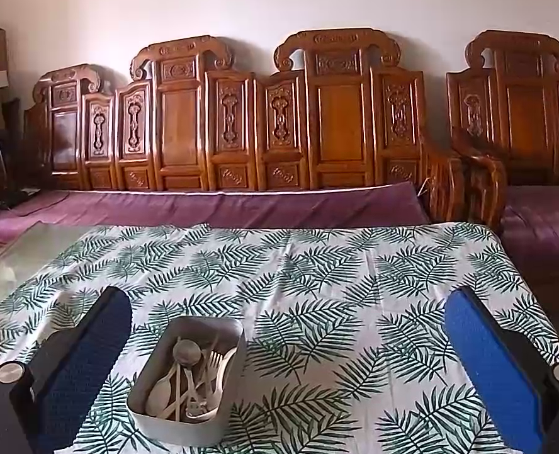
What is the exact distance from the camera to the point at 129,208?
1.516m

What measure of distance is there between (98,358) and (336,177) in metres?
1.509

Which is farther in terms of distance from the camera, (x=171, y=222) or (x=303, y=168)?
(x=303, y=168)

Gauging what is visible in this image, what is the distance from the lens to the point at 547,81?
1.273m

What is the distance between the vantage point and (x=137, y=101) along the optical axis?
167.7 centimetres

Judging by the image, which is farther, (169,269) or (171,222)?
(171,222)

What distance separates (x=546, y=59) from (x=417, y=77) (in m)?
0.615

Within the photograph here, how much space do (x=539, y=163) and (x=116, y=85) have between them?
2.001 m

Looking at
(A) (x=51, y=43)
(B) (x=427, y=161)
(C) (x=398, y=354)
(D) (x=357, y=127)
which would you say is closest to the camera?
(C) (x=398, y=354)

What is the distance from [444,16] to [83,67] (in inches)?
68.69

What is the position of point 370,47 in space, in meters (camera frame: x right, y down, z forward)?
(0.370, -0.720, 1.421)

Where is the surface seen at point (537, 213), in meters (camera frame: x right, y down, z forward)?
(0.849, -0.021, 1.079)

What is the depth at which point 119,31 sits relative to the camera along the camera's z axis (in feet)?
5.290

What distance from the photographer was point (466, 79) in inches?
53.97

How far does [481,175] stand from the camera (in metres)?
1.046

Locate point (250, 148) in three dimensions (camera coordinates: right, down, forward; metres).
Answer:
(-0.124, -0.327, 1.608)

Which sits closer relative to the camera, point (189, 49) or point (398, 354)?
point (398, 354)

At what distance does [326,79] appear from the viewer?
58.59 inches

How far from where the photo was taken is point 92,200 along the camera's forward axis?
1651mm

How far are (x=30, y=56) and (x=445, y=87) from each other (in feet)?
7.237

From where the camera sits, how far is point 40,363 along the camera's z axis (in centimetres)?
7.9

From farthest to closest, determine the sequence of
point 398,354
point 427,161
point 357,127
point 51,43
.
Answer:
point 51,43 → point 357,127 → point 427,161 → point 398,354

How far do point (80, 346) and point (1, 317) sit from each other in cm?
80.6
